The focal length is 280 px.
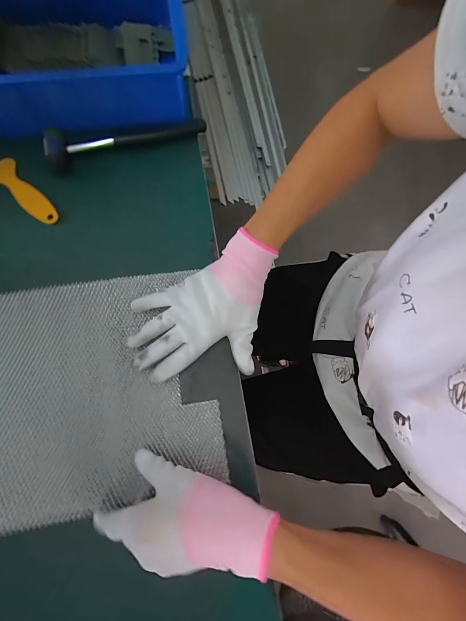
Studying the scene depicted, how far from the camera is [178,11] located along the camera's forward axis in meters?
0.362

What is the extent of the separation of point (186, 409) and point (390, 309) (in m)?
0.239

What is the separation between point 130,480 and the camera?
0.289 metres

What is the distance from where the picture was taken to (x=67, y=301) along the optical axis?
1.124 feet

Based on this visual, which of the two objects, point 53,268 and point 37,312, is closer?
point 37,312

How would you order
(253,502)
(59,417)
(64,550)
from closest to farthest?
(253,502) → (59,417) → (64,550)

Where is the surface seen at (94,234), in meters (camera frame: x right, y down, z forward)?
(-0.235, -0.130, 0.480)

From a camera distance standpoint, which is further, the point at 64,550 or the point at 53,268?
the point at 53,268

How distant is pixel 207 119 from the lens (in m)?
0.633

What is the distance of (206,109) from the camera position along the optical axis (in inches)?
25.11

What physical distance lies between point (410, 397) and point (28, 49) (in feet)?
2.034

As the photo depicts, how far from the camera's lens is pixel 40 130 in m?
0.381

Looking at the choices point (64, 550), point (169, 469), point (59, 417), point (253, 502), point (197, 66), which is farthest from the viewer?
point (197, 66)

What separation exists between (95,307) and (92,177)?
212 mm

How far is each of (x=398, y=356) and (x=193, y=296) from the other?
215 millimetres

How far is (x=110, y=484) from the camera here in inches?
11.27

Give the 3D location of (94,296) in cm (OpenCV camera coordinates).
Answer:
(-16.9, -1.7, 34.5)

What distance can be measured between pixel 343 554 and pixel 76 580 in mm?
341

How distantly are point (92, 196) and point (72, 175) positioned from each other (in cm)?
4.5

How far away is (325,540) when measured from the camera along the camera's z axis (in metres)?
0.246

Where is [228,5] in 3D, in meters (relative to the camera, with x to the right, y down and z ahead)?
(-0.010, -0.754, 0.695)

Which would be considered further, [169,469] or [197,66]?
[197,66]

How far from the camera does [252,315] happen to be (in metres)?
0.326
